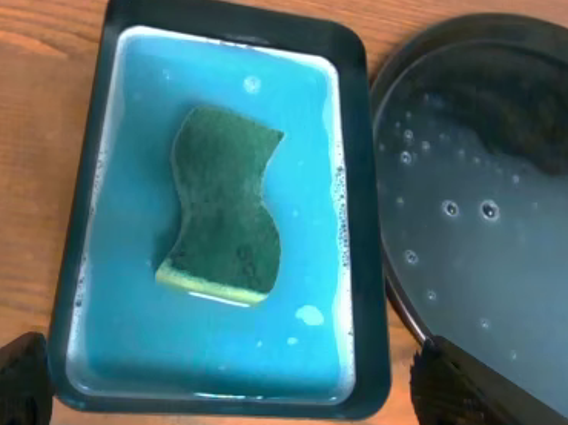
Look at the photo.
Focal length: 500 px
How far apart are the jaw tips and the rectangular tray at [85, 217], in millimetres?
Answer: 229
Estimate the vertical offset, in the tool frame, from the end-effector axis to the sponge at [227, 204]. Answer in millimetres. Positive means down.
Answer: 73
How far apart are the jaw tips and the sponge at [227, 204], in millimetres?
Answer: 212
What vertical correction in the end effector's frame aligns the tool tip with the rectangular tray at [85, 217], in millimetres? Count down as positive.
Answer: 80
